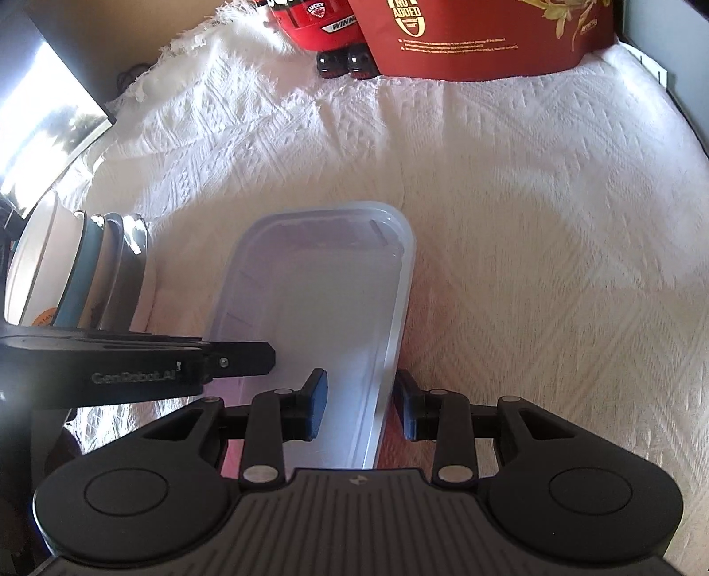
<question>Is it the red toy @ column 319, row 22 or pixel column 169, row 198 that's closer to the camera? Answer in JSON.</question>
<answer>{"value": "red toy @ column 319, row 22"}</answer>
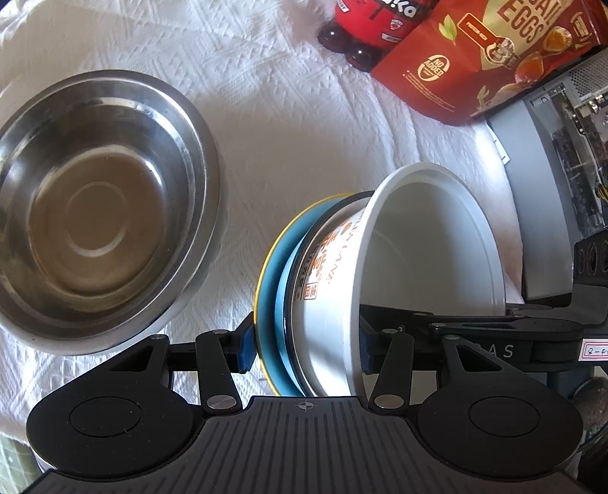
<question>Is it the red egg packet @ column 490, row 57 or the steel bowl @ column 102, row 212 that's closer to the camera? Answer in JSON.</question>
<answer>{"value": "steel bowl"}</answer>
